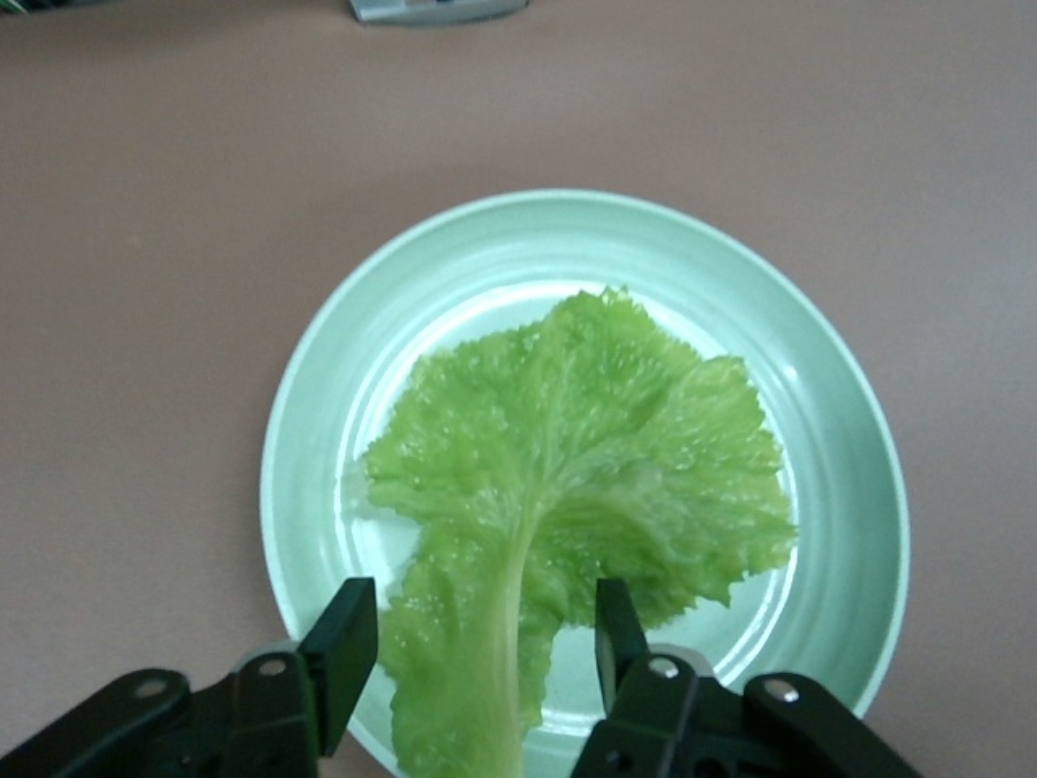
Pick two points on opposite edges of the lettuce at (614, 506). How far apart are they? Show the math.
Physical size ~ 12.9 cm
Edge pixels: (390, 599), (776, 441)
Size in pixels = sqrt((776 - 390)**2 + (599 - 441)**2) = 417 px
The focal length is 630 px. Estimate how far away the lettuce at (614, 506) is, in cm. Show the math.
Distance from the camera = focal length * physical size / size in pixels = 630 * 12.9 / 417 = 19.5 cm
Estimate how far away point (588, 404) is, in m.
0.20
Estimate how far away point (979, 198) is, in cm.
29.8
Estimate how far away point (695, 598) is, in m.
0.19
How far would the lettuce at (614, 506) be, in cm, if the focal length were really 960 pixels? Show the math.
Distance from the camera = focal length * physical size / size in pixels = 960 * 12.9 / 417 = 29.7 cm
